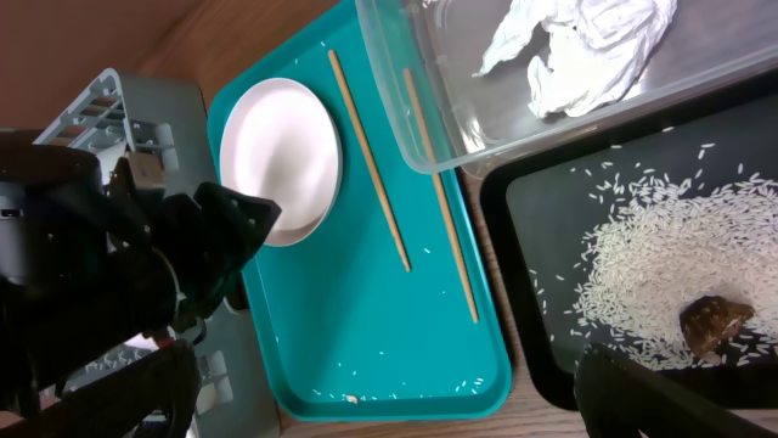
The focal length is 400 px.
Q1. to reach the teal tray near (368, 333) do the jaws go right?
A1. no

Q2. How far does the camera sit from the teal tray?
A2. 416mm

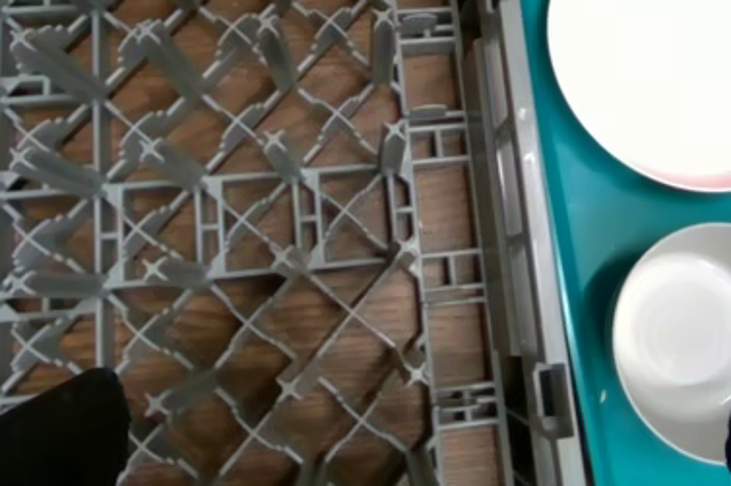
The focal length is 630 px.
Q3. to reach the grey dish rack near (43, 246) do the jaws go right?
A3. no

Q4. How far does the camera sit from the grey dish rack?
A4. 311mm

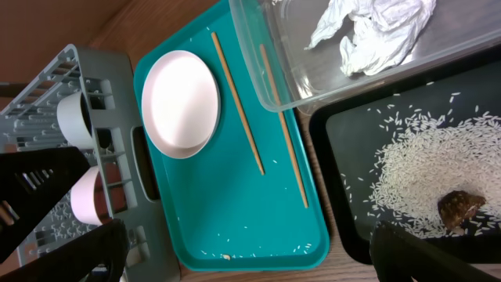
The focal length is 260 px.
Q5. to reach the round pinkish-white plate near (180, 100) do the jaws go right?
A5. no

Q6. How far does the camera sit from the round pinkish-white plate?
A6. 462mm

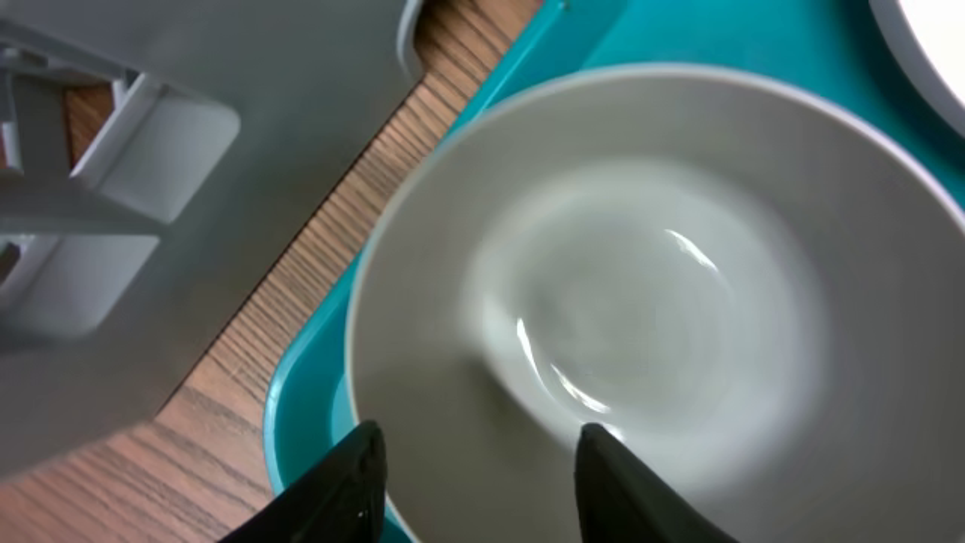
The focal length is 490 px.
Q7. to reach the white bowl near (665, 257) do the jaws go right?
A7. yes

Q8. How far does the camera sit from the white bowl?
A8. 129mm

